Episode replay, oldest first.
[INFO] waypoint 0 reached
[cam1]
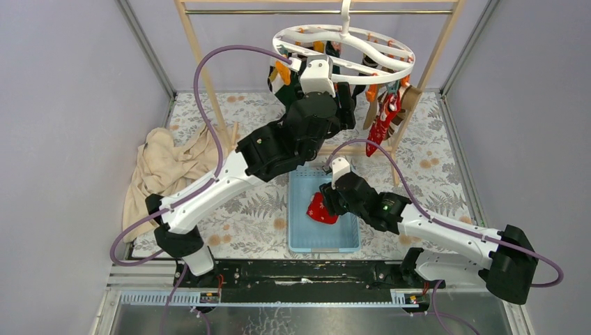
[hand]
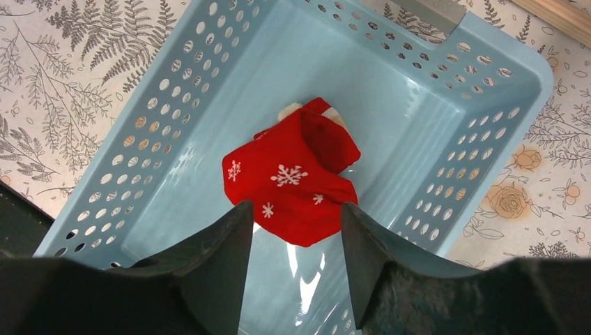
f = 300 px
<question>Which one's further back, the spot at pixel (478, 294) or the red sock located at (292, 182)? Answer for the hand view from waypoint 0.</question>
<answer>The red sock located at (292, 182).</answer>
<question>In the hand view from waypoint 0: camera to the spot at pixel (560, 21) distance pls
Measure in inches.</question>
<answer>9.6 in.</answer>
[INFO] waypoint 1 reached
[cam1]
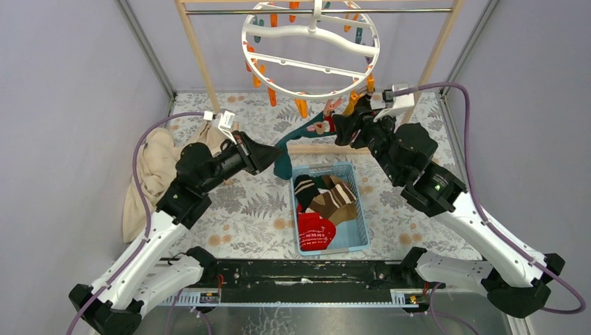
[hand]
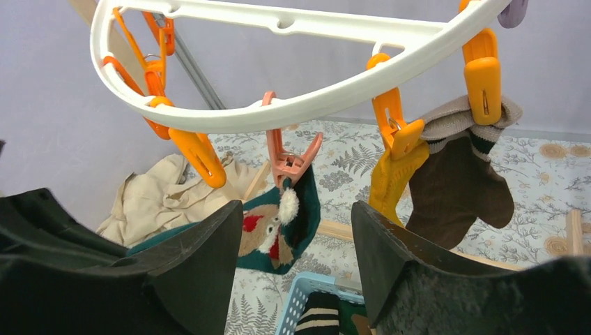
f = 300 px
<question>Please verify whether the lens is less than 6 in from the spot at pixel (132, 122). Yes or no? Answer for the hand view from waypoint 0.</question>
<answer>No.</answer>
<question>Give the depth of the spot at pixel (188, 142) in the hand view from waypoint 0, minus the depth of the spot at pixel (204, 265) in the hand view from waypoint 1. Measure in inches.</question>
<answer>6.9 in.</answer>
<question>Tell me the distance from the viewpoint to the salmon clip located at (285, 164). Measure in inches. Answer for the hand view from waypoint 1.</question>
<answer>7.3 in.</answer>
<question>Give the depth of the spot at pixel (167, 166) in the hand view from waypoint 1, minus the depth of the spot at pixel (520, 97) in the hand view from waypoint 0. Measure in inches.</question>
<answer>24.2 in.</answer>
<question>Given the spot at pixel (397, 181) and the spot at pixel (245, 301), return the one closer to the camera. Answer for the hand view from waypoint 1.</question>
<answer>The spot at pixel (397, 181).</answer>
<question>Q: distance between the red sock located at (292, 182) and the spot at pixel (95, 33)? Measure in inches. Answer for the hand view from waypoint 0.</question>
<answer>9.3 in.</answer>
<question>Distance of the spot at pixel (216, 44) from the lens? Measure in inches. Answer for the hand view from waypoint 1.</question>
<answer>31.0 in.</answer>
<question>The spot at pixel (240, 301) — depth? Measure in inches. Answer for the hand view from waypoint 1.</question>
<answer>22.1 in.</answer>
